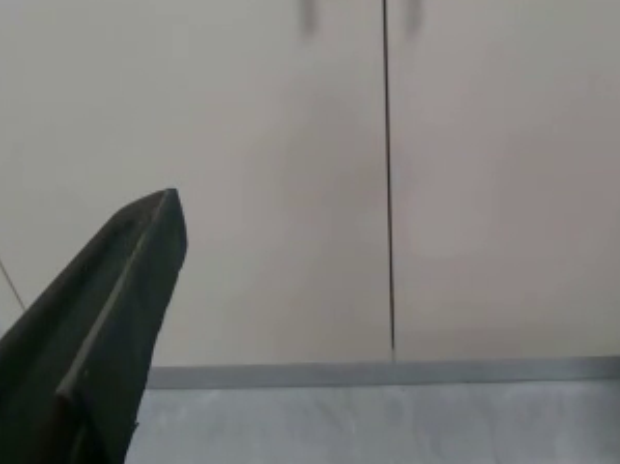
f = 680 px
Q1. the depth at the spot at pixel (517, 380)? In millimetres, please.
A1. 869

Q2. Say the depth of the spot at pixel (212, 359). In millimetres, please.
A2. 804

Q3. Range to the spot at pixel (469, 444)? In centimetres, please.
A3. 81.4

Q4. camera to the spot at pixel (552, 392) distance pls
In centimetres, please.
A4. 85.6

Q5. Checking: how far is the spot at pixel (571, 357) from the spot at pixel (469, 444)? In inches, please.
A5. 6.7

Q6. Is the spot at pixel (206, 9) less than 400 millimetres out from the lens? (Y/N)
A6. N

